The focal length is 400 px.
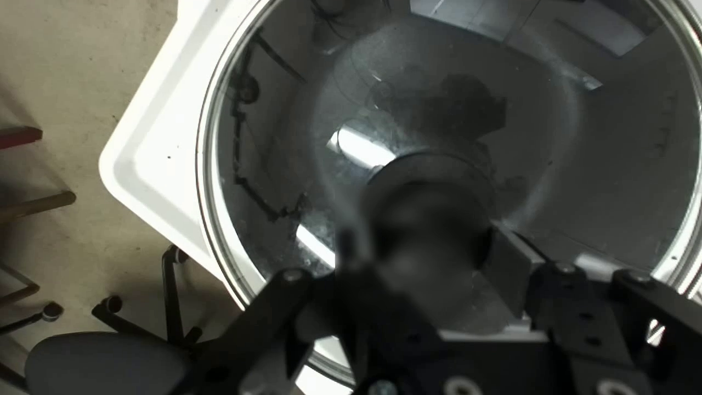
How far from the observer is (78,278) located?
1491 millimetres

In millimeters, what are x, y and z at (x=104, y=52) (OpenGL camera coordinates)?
(-692, 408, -1122)

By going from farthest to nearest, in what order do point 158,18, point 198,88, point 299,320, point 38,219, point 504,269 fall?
point 38,219 > point 158,18 > point 198,88 > point 504,269 > point 299,320

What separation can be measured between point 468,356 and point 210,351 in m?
0.056

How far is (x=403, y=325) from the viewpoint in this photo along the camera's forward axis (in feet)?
0.299

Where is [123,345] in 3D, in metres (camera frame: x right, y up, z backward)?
(-0.620, -0.396, -1.091)

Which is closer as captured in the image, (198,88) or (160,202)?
(198,88)

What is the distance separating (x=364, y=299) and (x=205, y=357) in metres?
0.039

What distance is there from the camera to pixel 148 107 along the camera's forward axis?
1.104ft

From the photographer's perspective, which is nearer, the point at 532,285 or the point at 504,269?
the point at 532,285

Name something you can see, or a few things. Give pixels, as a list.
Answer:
- lid (609,164)

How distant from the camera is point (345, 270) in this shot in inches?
4.81

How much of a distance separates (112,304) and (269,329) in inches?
65.38

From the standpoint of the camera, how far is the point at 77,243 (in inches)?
56.04

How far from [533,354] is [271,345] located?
0.195 ft

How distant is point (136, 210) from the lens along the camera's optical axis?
389 mm

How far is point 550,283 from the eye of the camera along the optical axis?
0.383ft

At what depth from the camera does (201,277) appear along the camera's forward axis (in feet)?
4.578
